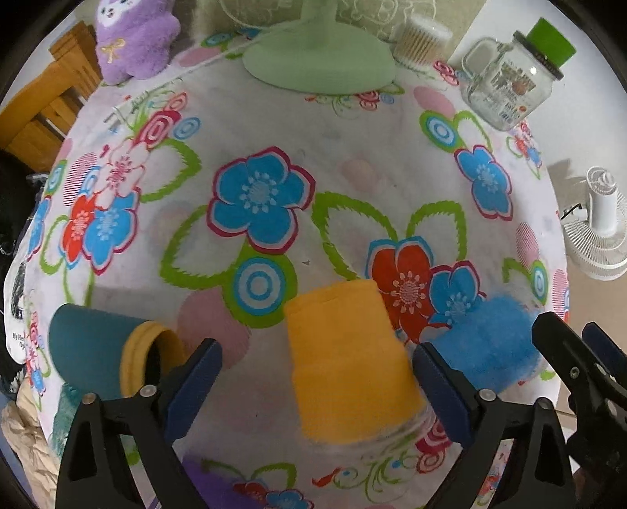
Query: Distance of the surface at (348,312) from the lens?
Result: 109 mm
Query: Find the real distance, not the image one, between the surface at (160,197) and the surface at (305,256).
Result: 127 mm
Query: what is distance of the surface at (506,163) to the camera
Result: 199 mm
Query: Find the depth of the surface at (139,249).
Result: 149 mm
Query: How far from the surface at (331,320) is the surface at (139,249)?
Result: 154 mm
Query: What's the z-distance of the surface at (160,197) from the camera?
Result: 155 mm
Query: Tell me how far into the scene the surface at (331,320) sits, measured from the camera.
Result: 108 mm
